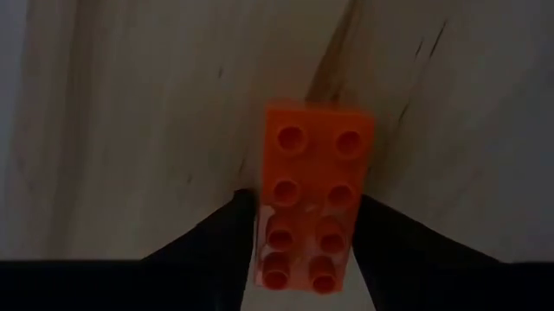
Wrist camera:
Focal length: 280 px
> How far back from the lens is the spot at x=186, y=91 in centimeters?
Looks like 9.5 centimetres.
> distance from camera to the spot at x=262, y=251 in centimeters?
Roughly 9.2 centimetres from the viewpoint.
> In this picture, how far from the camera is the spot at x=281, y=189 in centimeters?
It's roughly 8.6 centimetres from the lens.
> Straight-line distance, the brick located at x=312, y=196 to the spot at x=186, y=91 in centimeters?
Somewhere around 5.5 centimetres.
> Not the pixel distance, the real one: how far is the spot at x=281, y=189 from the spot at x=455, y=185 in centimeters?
Roughly 6.9 centimetres.
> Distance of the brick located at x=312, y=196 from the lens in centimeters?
About 8.6 centimetres.
